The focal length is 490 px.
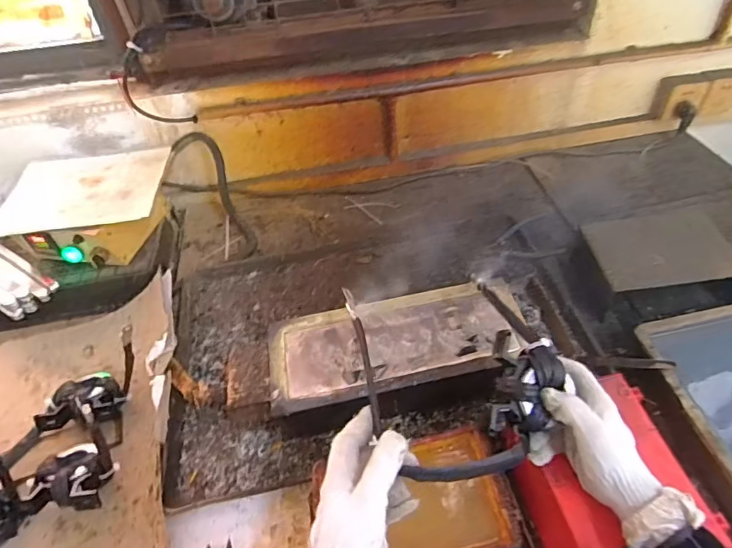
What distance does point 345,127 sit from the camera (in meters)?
1.022

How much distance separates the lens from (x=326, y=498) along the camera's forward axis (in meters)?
0.401

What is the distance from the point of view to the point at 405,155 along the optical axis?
3.509 ft

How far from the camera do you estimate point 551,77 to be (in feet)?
3.215

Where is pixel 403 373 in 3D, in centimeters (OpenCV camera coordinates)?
(4.8, 12.3, 61.3)

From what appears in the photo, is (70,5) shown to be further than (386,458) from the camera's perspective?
Yes

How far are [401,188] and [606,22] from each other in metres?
0.530

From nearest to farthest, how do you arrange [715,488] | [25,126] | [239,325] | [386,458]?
1. [386,458]
2. [715,488]
3. [239,325]
4. [25,126]

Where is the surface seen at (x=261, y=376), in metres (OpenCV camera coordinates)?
(-0.133, 0.131, 0.647)

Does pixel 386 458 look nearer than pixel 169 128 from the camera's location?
Yes

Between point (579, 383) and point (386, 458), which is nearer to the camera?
point (386, 458)

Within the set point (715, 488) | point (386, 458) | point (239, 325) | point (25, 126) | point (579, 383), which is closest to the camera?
point (386, 458)

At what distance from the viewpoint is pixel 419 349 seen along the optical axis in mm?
636

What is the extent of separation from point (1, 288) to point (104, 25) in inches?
19.06

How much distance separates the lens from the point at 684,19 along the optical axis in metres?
0.942

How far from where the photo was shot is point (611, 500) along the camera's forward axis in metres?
0.432

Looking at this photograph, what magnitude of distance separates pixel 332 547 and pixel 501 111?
0.927m

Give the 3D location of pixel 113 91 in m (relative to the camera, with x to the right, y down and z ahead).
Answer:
(-0.463, -0.338, 0.907)

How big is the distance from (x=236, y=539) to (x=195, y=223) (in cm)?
60.6

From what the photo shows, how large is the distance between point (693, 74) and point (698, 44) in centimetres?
8.6

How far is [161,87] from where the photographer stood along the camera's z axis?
91.3 cm

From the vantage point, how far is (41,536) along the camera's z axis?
0.646 metres

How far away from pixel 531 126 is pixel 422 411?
71.1cm
